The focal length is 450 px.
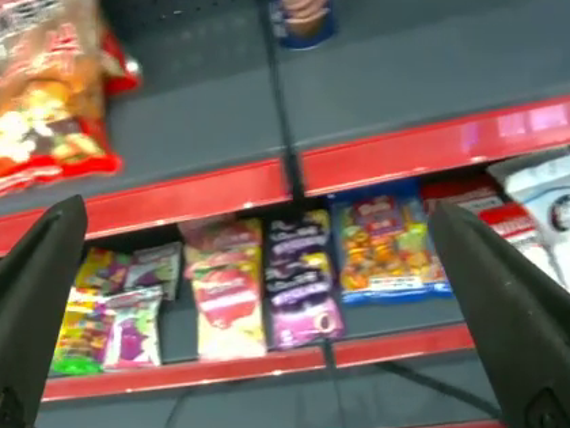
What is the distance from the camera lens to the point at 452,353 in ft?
3.509

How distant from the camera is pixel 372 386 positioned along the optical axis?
1.048 m

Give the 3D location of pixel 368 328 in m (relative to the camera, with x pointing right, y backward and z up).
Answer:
(0.129, -0.719, -0.181)

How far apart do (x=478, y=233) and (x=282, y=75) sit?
1.294ft

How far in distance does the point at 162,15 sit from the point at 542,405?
2.048 feet

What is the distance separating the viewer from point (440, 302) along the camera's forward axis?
72.6 cm

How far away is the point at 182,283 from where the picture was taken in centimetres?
82.5

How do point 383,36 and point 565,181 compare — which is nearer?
point 383,36

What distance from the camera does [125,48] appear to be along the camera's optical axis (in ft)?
1.924

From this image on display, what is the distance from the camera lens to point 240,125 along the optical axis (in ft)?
1.425

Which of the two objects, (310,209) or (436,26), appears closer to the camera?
(436,26)

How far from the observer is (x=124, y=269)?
85.8 cm

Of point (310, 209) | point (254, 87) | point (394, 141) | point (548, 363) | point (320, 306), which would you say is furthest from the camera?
point (310, 209)

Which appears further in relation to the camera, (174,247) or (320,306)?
(174,247)

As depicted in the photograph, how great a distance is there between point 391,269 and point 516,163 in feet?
0.964

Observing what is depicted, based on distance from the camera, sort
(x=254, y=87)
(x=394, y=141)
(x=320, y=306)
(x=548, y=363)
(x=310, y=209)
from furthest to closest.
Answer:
(x=310, y=209) > (x=320, y=306) > (x=254, y=87) > (x=394, y=141) > (x=548, y=363)

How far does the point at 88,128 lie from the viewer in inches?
16.58

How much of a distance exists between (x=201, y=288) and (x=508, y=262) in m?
0.706

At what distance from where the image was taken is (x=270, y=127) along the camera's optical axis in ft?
1.392

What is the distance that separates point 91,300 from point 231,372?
30.7 cm

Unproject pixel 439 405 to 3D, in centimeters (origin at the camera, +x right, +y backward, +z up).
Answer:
(33.3, -101.1, -42.1)

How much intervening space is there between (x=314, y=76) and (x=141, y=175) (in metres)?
0.199

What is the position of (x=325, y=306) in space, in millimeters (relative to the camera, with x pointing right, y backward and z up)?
(63, -738, -151)
